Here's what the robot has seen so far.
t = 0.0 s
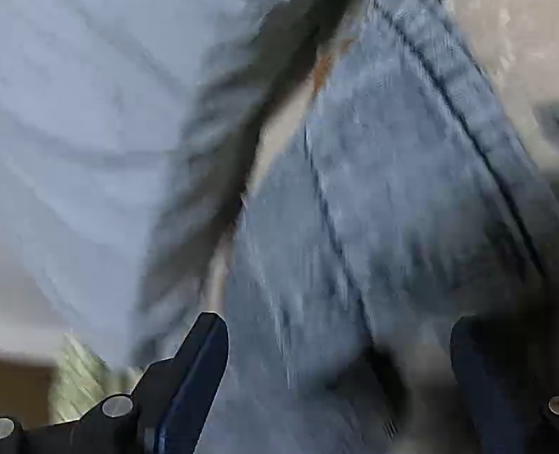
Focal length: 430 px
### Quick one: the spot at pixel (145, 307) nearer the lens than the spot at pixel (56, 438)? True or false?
False

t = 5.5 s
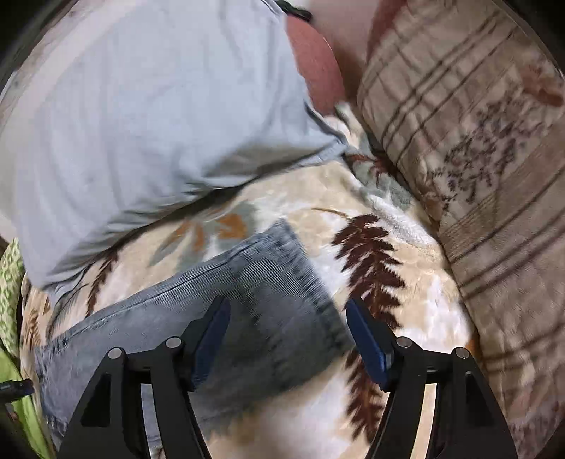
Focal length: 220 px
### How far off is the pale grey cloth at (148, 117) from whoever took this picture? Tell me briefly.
Estimated at 16.7 cm.

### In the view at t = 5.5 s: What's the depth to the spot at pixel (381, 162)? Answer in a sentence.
The camera is 23.6 cm from the spot at pixel (381, 162).

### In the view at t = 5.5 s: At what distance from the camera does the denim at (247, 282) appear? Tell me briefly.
Somewhere near 19.7 cm.

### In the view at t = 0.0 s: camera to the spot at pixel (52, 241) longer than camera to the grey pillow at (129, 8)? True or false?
True

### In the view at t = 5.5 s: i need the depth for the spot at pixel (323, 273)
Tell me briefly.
18.9 cm from the camera.

